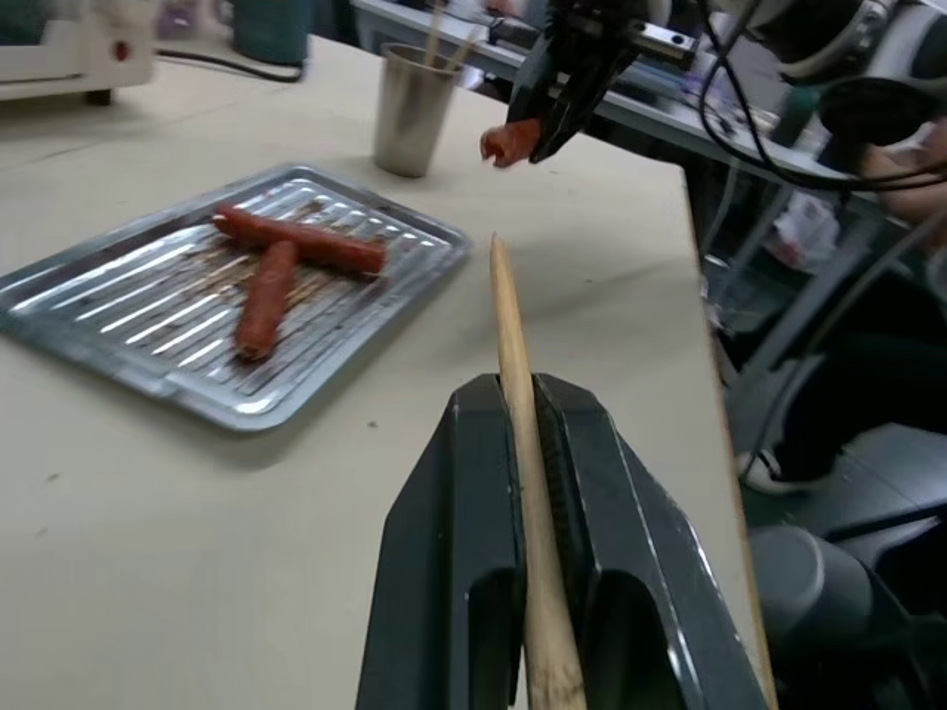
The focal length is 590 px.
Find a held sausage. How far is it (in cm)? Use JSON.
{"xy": [511, 142], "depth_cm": 31.5}
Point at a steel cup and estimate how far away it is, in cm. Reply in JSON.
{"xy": [410, 107], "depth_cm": 44.5}
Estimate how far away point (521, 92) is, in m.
0.33
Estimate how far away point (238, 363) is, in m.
0.24
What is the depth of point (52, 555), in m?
0.16
